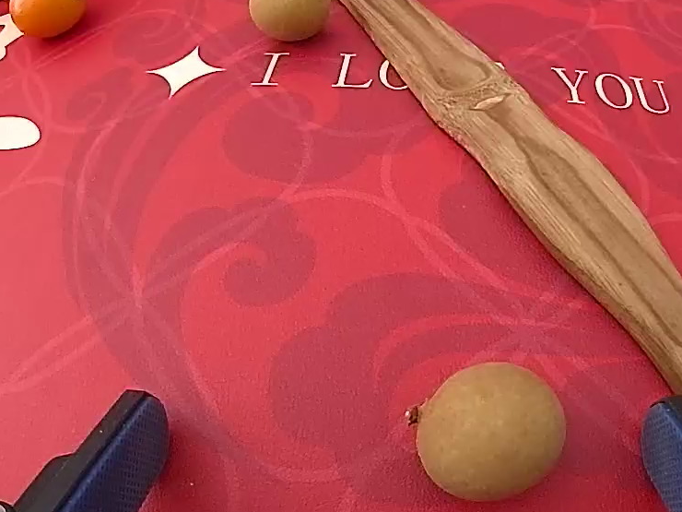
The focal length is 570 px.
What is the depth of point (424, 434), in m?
0.098
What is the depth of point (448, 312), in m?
0.129
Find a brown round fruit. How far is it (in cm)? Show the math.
Location: (490, 434)
Edge pixels: (423, 465), (557, 398)
Span in pixels = √((557 − 423)² + (465 − 398)²) = 150 px
True span ≈ 2.6 cm
Depth = focal length × true span / span in pixels = 570 × 2.6 / 150 = 9.9 cm
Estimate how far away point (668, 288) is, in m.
0.123
